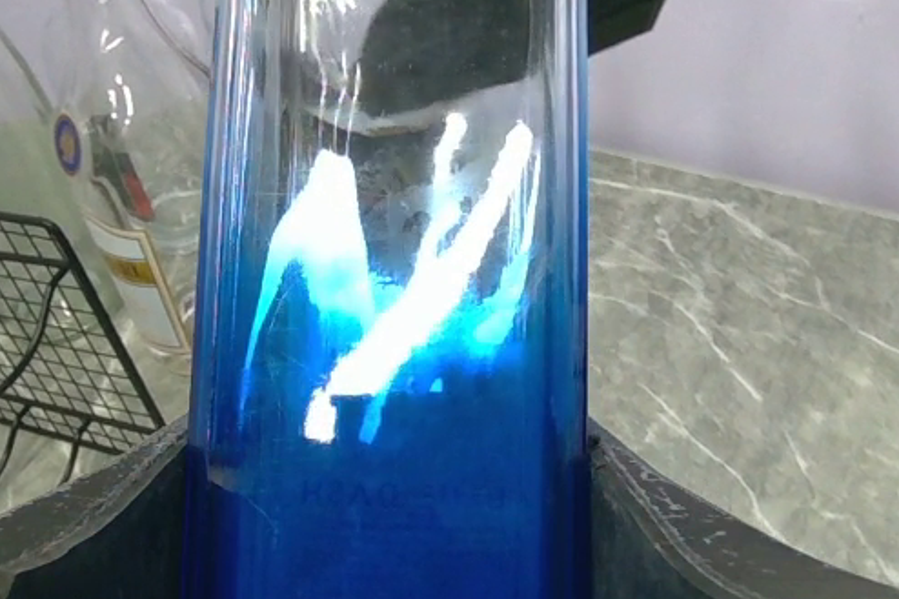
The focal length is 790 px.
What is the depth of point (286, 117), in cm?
12.2
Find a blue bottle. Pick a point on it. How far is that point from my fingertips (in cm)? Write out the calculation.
Where the fingertips would meet: pixel (398, 425), depth ≈ 14.9 cm
Blue bottle: pixel (386, 581), depth ≈ 10.8 cm
Forward = object depth - fingertip depth = 10.8 - 14.9 = -4.1 cm
Right of the fingertips ≈ 0.0 cm
Down from the fingertips ≈ 1.7 cm
Distance = √(forward² + right² + down²) = √((-4.1)² + 0.0² + 1.7²) = 4.4 cm
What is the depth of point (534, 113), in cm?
12.3
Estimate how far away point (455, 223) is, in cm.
11.9
